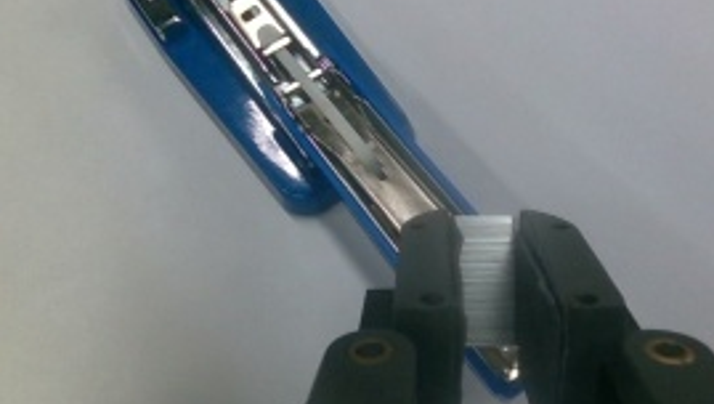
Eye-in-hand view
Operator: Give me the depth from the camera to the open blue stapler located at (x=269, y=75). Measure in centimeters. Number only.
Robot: 17.8
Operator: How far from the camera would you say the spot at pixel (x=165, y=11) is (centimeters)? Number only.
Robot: 21.5
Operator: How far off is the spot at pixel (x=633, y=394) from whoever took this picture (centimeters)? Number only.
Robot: 6.2
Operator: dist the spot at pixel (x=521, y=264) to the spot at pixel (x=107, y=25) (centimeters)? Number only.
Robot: 20.5
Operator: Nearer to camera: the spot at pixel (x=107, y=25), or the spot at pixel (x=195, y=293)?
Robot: spot at pixel (x=195, y=293)
